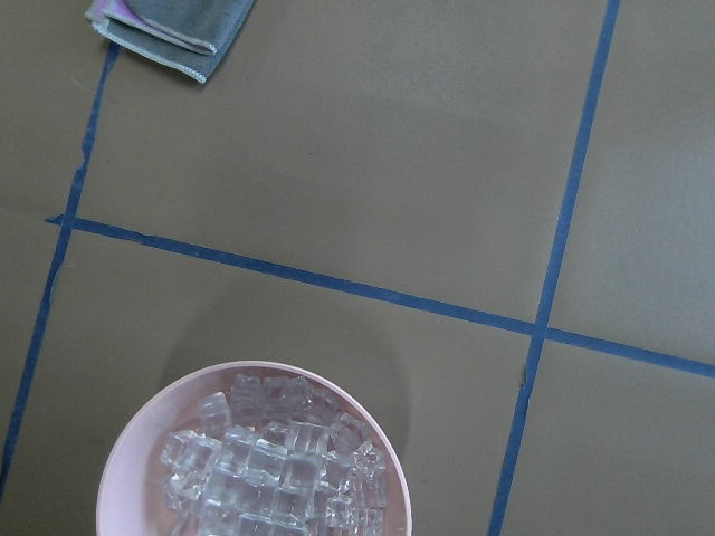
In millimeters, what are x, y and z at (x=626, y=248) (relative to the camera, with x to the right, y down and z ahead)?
(218, -15, 422)

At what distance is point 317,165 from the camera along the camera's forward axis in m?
0.43

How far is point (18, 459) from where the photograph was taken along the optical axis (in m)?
0.43

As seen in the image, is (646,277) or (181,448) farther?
(646,277)

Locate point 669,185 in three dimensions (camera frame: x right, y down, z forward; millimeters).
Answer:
(255, -66, 423)

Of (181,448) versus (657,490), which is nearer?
(181,448)

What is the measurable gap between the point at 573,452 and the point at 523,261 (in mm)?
159

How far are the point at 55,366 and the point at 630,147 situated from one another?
51.3cm

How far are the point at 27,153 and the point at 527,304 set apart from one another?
0.44 m

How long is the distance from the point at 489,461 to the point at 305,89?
0.34m

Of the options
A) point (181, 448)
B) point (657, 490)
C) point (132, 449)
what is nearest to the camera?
point (132, 449)

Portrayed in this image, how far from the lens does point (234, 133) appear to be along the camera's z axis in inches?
17.18

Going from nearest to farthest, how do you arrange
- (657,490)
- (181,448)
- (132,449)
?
1. (132,449)
2. (181,448)
3. (657,490)

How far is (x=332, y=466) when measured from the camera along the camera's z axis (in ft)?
1.22

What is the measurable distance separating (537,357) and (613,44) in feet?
0.88

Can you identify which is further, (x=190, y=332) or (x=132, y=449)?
(x=190, y=332)

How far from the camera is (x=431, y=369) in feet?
1.39

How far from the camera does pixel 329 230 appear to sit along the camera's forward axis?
430 millimetres

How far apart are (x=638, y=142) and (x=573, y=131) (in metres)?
0.05

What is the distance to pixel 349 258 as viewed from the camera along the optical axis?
429 mm

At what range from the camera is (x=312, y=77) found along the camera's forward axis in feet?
1.43

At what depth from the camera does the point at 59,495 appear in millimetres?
428

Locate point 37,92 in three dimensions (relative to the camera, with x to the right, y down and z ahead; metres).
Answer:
(-0.277, -0.150, 0.443)
